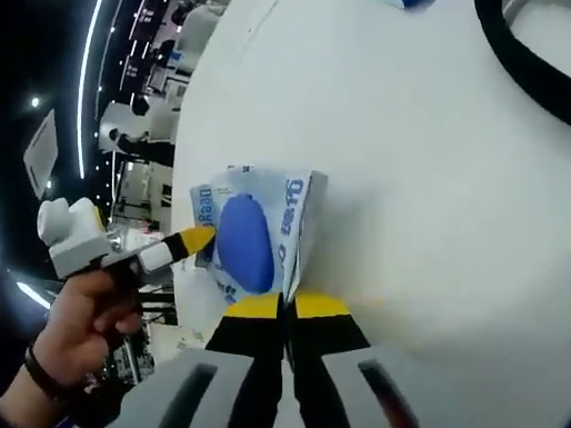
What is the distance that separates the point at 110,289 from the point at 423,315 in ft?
0.752

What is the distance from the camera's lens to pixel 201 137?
426 mm

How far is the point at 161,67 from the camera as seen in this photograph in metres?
2.500

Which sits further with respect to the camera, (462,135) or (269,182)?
(269,182)

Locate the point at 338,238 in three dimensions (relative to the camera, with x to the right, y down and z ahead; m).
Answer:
(0.029, 0.014, 0.126)

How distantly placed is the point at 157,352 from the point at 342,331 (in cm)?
23.2

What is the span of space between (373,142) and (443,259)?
0.221 ft

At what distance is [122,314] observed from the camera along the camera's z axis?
0.169 m

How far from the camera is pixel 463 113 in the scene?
0.232ft

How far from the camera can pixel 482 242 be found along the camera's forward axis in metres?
0.064

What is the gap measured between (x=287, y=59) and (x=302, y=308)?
8.42 inches

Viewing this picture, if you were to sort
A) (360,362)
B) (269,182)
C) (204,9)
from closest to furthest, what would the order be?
1. (360,362)
2. (269,182)
3. (204,9)

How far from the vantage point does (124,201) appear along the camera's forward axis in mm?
4884

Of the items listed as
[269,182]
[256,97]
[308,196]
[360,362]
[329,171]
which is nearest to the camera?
[360,362]

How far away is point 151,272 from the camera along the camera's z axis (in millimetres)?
179

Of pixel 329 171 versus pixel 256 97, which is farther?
pixel 256 97

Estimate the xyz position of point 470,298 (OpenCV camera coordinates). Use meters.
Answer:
(0.070, 0.034, 0.065)

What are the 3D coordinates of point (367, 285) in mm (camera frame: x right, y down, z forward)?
(40, 36, 107)

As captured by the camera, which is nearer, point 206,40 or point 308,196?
point 308,196

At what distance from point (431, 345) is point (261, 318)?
74mm

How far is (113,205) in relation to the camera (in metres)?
4.789

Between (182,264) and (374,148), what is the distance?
0.446 meters

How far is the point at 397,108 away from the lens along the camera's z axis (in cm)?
9.9
